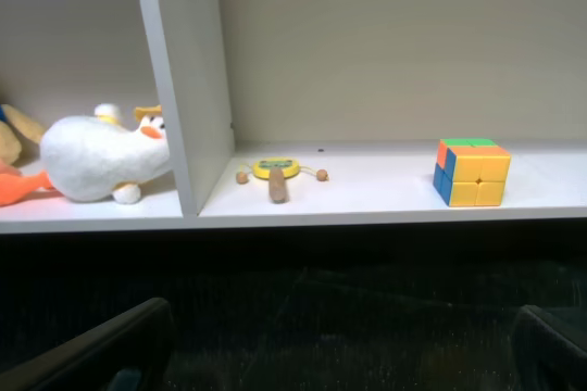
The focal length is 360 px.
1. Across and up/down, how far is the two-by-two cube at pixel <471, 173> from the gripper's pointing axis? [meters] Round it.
In the tool frame, pointing the fingers straight at the two-by-two cube at pixel <471, 173> calls for a shift of 0.11 meters to the right and 0.06 meters down.
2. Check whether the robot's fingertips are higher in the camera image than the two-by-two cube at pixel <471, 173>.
No.
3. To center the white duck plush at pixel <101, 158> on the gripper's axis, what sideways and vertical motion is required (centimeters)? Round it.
Move 21 centimeters to the left and 4 centimeters down.
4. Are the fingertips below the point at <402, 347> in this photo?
No.
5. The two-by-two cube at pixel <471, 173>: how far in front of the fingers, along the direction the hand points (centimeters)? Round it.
I'd say 22 centimeters.
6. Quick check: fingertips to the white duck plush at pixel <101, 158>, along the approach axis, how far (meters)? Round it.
Close to 0.20 meters.
